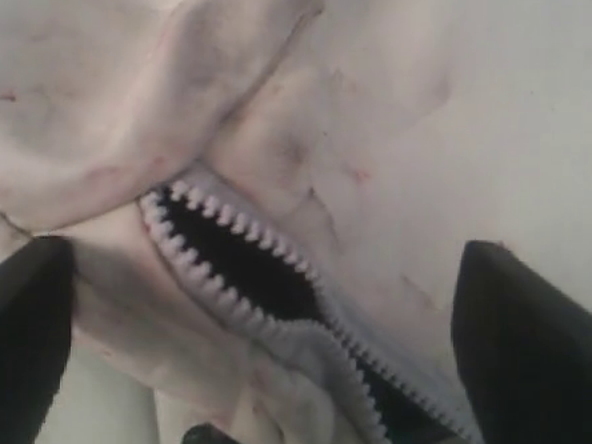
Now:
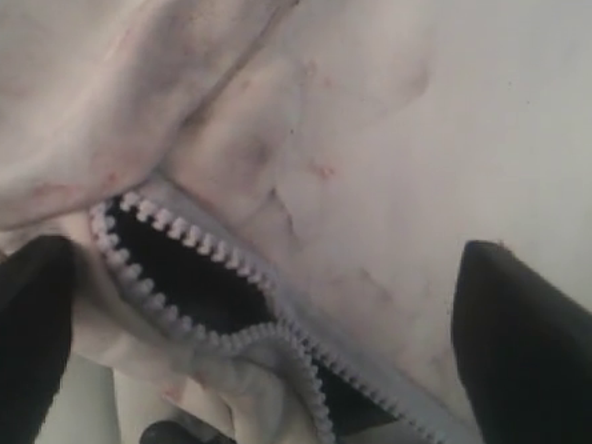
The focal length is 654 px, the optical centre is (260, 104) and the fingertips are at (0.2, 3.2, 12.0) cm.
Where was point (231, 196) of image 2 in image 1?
[272, 191]
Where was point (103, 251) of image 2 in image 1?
[156, 240]
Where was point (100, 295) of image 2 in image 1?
[154, 290]
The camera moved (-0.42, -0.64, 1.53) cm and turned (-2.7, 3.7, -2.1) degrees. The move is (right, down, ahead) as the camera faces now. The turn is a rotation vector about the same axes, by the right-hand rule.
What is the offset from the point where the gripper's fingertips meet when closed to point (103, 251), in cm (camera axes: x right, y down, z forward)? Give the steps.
In image 1: (156, 240)
Lens distortion: small
With the camera's turn undone = (156, 240) rotated by (2.7, -3.7, 2.1) degrees = (109, 205)
Shift in y = 205 - 251 = -46 px
Pixels from centre = 205 - 104 = 101 px
Depth = (focal length * move down - pixels from centre * move ahead) / shift = (654 * (-0.64) - 101 * 1.53) / (-46) = (-418.56 - 154.53) / (-46) = -573.09 / (-46) = 12.5 cm
Right of the camera = (x - centre x) * depth / focal length = (103 - 260) * 12.5 / 654 = -3.0 cm
Down from the camera = (y - centre y) * depth / focal length = (251 - 104) * 12.5 / 654 = 2.8 cm
Offset = (right, down, depth) - fingertips = (-3.0, 2.8, 12.5) - (0.2, 3.2, 12.0) = (-3.2, -0.4, 0.5) cm
Is that point where the fingertips would close? maybe
